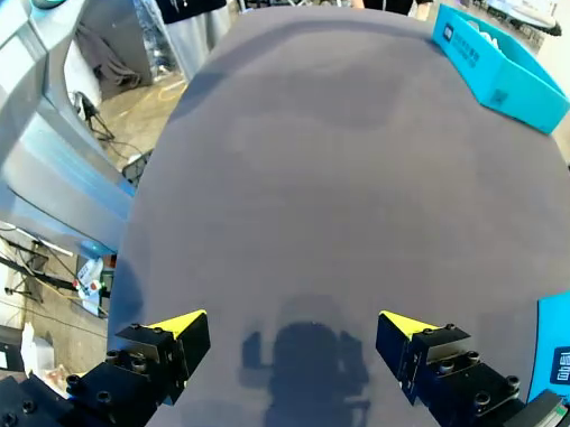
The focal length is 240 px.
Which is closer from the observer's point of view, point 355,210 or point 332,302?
point 332,302

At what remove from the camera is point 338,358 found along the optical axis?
20.8 cm

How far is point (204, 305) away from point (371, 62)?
0.544 metres

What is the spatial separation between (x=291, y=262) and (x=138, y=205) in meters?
0.255

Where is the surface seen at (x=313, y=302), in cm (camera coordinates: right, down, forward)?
(3.0, 9.4, 23.7)

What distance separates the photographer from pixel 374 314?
0.729 feet

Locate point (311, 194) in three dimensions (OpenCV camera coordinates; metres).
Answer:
(0.032, -0.024, 0.290)

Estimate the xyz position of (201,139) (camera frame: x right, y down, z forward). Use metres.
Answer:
(-0.137, -0.123, 0.357)

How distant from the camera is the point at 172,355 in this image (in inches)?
2.70

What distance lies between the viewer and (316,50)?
445mm

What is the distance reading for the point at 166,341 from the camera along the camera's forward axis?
68 mm

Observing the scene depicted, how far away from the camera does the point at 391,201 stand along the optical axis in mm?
274

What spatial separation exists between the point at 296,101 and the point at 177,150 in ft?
0.703

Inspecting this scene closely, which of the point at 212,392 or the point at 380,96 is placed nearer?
the point at 212,392

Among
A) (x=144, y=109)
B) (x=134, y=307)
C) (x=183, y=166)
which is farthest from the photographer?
(x=144, y=109)

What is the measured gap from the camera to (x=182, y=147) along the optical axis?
35.7 centimetres

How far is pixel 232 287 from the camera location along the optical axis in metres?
0.253

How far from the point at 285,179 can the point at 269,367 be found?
0.743 feet

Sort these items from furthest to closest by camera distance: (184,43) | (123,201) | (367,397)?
(184,43) > (123,201) > (367,397)

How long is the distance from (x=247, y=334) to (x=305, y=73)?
0.451m

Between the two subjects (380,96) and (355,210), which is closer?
(355,210)

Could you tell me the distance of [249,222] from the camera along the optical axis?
0.934ft

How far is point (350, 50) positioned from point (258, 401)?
658mm
